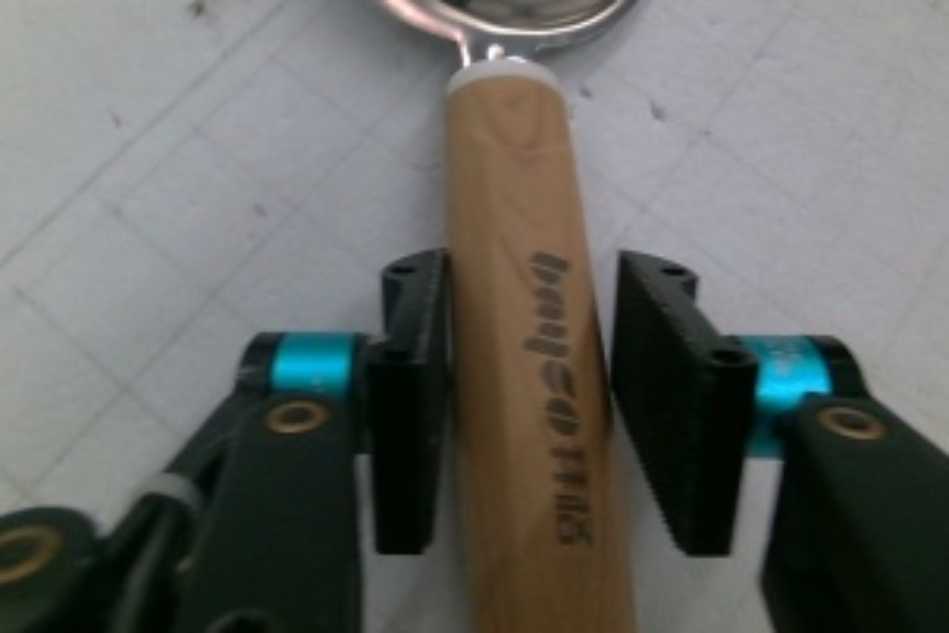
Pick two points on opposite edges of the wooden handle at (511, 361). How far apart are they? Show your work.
Real size ≈ 1.8 cm
Endpoints: (455, 367), (599, 352)
Apparent size = √((599 − 455)² + (367 − 352)²) = 145 px
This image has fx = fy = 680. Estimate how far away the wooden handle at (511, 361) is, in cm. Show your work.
Distance from the camera = focal length × real size ÷ apparent size = 680 × 1.8 ÷ 145 = 8.4 cm
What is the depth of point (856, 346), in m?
0.118
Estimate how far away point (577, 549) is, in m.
0.077
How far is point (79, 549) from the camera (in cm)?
5.3
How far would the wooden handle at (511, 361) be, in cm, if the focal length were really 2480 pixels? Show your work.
Distance from the camera = focal length × real size ÷ apparent size = 2480 × 1.8 ÷ 145 = 30.8 cm
